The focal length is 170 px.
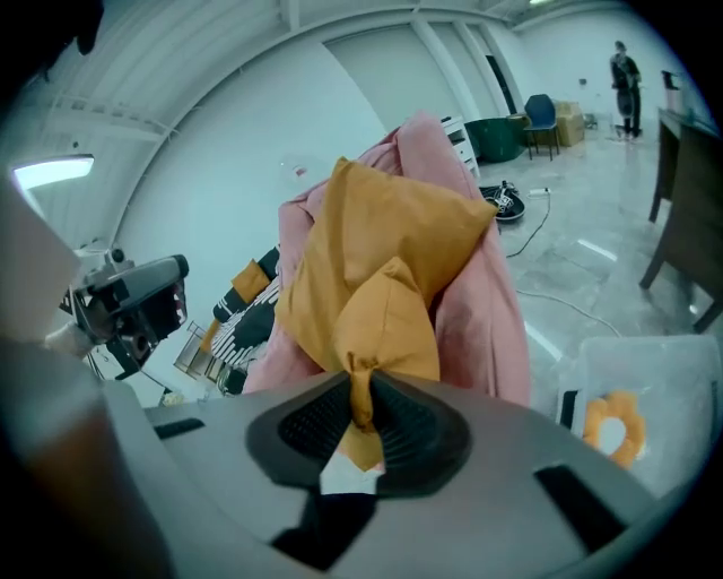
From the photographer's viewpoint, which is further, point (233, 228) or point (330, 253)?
point (233, 228)

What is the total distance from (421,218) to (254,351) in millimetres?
2247

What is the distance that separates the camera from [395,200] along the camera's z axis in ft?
0.923

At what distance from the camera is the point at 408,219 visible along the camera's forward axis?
0.873 feet

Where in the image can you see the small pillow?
[390, 316]

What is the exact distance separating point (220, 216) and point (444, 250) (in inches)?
93.50

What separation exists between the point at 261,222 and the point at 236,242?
422mm

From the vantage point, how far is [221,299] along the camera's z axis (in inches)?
80.31

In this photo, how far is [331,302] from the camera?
355 millimetres

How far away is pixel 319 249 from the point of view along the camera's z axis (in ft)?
1.184

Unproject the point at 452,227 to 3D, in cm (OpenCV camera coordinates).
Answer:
(14.3, -9.0, 24.0)

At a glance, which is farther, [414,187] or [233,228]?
[233,228]

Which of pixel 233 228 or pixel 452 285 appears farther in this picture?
pixel 233 228

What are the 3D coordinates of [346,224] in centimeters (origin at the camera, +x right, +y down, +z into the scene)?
(-3.2, -12.7, 33.9)

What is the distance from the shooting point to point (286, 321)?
1.485ft

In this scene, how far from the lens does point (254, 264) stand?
1.858 meters

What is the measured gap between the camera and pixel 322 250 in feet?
1.160

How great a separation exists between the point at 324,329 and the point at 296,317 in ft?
0.300
